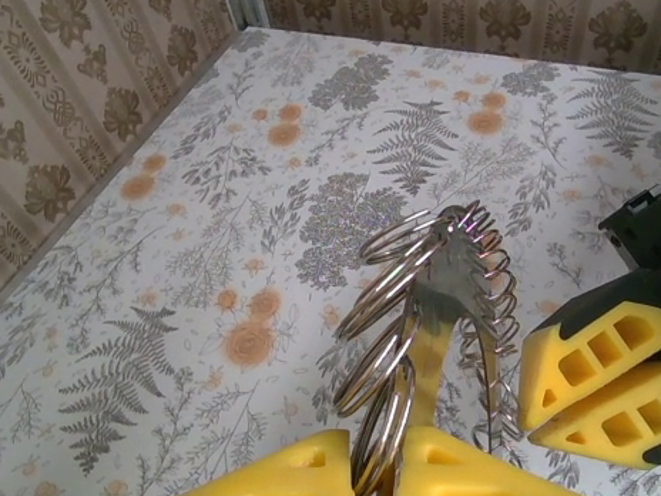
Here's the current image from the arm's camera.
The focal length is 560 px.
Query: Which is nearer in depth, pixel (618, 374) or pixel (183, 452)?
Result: pixel (618, 374)
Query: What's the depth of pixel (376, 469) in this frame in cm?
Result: 7.8 cm
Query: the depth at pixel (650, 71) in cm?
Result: 69.8 cm
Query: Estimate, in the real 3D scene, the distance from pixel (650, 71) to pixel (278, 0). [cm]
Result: 54.7 cm
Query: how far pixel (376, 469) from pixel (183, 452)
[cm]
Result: 41.6 cm
